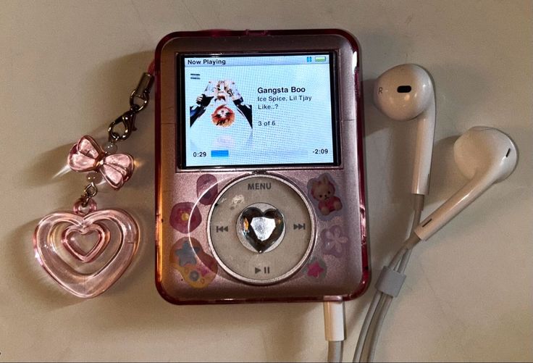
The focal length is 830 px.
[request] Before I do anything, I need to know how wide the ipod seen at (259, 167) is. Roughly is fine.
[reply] 0.05 metres
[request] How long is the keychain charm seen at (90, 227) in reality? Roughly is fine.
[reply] 0.06 metres
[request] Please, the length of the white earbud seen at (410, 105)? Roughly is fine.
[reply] 0.03 metres
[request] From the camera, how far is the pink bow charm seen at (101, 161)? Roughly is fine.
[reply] 0.23 metres
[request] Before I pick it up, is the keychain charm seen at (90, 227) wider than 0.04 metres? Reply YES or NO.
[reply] NO
